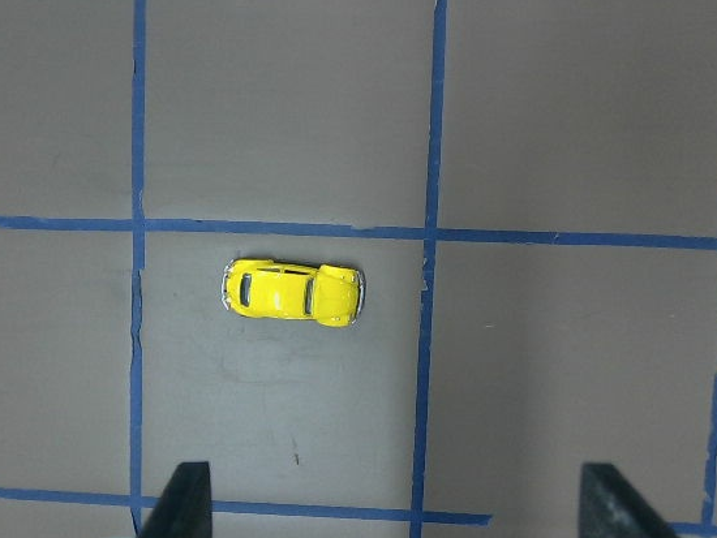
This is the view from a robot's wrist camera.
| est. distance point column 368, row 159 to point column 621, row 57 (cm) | 21.3 |
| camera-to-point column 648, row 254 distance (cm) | 49.2 |
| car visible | yep |
